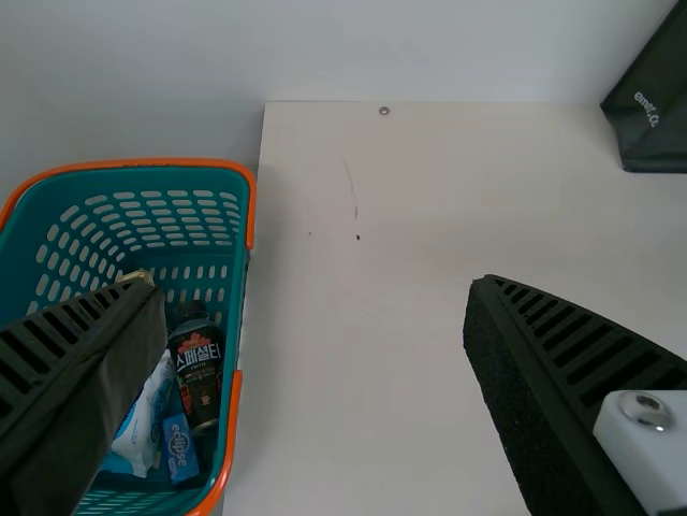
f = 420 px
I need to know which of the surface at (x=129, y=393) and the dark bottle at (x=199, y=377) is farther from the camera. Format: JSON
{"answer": "dark bottle at (x=199, y=377)"}
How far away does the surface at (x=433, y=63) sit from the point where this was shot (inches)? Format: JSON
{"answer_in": 21.7}
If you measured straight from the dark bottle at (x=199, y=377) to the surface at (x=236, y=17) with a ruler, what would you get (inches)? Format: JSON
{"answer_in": 16.9}
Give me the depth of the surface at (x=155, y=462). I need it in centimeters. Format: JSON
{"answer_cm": 50.2}
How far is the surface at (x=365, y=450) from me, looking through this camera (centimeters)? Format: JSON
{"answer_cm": 39.8}
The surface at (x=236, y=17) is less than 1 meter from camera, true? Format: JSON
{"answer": true}
